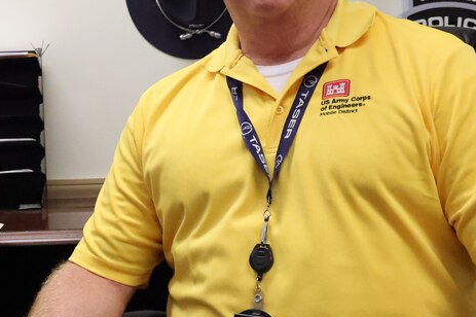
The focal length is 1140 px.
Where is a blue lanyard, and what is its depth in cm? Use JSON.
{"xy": [286, 132], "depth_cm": 152.6}
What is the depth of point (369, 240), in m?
1.470
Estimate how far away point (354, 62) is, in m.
1.555
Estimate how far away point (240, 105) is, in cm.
160.1
